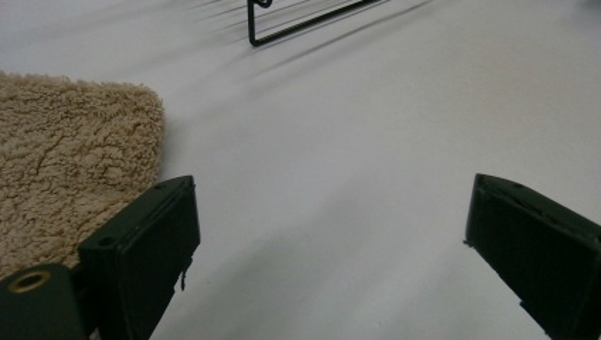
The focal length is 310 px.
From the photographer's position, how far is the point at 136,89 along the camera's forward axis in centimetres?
14.7

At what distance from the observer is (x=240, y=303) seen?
0.122m

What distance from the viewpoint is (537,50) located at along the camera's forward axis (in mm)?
264

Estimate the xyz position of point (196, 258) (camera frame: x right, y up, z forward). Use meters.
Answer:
(-0.044, -0.038, 0.130)

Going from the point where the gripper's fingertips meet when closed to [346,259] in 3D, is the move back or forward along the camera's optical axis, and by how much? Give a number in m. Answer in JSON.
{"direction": "forward", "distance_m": 0.025}

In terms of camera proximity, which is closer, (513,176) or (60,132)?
(60,132)

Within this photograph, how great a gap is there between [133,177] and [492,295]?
16.5cm

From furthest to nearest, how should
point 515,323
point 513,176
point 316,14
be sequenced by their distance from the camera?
point 316,14
point 513,176
point 515,323

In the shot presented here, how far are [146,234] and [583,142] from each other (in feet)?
0.852

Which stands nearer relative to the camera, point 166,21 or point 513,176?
point 513,176

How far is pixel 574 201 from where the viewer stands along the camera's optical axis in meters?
0.170

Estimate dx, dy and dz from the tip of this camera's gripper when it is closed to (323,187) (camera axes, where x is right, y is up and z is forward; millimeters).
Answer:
(2, -3, 46)

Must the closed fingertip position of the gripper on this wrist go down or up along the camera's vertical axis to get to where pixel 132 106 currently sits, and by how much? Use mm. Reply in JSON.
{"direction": "up", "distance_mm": 36}

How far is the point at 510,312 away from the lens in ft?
0.430

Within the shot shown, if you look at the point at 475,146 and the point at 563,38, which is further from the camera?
the point at 563,38

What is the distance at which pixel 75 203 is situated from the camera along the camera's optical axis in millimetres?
122

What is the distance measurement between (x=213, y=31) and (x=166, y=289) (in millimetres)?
202

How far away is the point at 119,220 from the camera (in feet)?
0.226

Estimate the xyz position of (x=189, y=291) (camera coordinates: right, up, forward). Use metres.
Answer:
(-0.044, -0.049, 0.122)

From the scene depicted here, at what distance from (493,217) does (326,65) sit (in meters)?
0.166

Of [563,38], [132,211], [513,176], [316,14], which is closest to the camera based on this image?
[132,211]

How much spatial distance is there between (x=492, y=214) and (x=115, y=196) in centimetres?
13.5

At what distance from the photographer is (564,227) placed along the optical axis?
0.202ft

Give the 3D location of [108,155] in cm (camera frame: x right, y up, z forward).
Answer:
(-8.3, 0.6, 13.2)

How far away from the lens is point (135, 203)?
0.252ft

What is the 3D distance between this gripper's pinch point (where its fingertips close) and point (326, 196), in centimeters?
4.3

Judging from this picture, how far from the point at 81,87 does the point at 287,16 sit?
165 millimetres
